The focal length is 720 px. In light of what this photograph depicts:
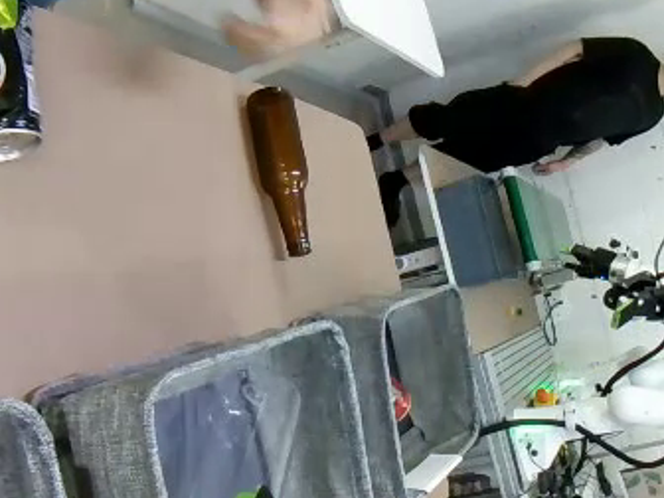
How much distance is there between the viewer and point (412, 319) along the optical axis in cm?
99.4

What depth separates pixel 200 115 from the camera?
2.445 feet

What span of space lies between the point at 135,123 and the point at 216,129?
0.429ft

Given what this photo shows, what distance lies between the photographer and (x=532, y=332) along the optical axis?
2.551 meters

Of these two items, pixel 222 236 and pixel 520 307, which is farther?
pixel 520 307

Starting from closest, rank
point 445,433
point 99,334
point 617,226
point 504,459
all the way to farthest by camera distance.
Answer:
point 99,334
point 445,433
point 504,459
point 617,226

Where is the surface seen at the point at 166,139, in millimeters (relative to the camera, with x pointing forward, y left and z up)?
(685, 161, 108)

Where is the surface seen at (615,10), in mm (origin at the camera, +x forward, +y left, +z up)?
(3479, -1459, 1308)

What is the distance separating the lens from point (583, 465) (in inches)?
95.00

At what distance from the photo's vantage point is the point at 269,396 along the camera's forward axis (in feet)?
2.211

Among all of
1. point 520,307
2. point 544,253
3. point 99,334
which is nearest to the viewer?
point 99,334

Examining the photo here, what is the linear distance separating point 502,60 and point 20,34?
146.07 inches

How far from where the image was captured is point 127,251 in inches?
23.49

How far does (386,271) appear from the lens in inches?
42.01

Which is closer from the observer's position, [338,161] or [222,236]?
[222,236]

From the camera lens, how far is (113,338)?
0.553 m

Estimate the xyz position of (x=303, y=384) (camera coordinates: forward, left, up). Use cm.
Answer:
(67.3, 2.8, -12.7)

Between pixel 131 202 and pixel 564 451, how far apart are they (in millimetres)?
2056

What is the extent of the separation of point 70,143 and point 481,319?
160.0cm

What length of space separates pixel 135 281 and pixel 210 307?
3.93 inches

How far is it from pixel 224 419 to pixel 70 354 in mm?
177

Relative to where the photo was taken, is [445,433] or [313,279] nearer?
[313,279]

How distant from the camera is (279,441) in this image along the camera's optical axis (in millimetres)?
670
